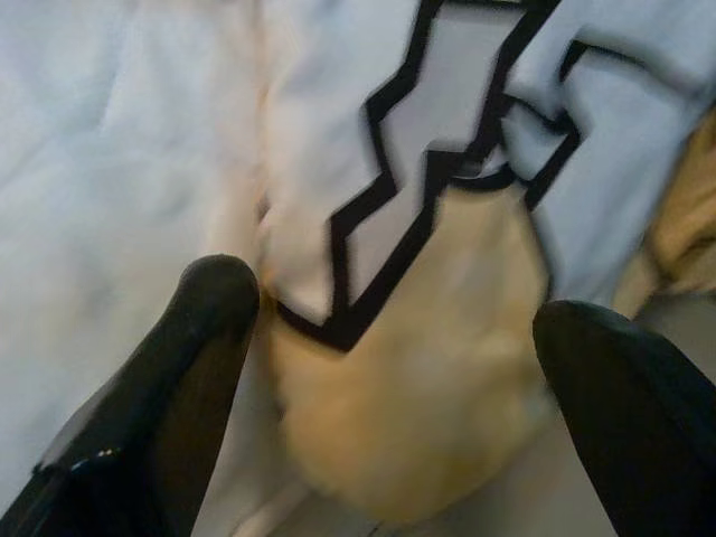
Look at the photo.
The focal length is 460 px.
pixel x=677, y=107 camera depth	146 mm.
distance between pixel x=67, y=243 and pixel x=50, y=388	31 mm.
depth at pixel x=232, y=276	89 mm.
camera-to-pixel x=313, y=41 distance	107 mm.
